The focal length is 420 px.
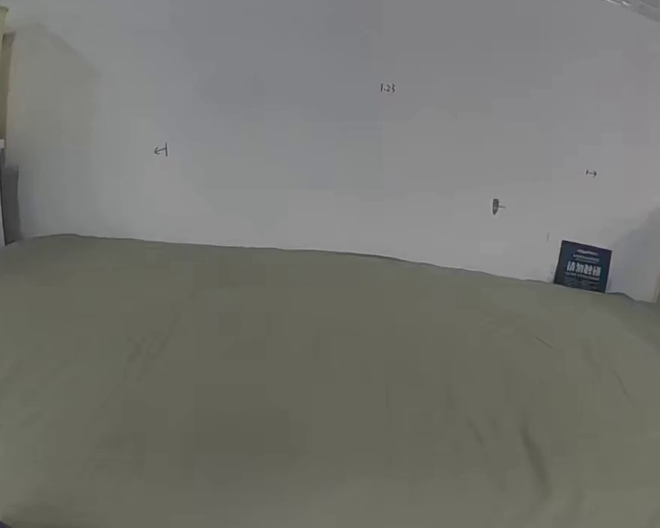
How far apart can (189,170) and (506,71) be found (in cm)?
92.7

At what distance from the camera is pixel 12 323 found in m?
0.56

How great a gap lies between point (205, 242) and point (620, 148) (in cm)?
125.9

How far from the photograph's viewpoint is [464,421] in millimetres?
389

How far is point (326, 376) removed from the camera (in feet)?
1.52

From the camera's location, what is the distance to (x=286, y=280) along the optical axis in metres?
0.84

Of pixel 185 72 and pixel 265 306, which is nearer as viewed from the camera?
pixel 265 306

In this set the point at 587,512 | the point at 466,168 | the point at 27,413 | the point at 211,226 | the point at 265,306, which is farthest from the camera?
the point at 211,226

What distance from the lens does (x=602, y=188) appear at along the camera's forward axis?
1.07m

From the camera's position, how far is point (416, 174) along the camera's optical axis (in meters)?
1.15

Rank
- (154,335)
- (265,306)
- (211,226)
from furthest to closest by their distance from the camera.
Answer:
(211,226)
(265,306)
(154,335)

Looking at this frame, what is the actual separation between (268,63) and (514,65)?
2.195ft

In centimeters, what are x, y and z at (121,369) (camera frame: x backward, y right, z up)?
(-44.8, -24.6, -11.0)

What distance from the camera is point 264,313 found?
0.64 meters

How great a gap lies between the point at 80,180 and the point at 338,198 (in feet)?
2.83

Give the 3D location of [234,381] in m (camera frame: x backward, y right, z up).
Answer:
(-0.439, -0.105, -0.123)

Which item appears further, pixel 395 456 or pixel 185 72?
pixel 185 72

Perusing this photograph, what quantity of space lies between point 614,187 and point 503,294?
579mm

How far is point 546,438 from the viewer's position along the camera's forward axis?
363 mm

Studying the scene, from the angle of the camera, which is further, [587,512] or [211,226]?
[211,226]

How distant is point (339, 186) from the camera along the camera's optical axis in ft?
3.87

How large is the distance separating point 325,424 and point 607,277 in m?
1.13

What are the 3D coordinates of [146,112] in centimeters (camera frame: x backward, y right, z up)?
(-120.3, -55.9, 48.3)
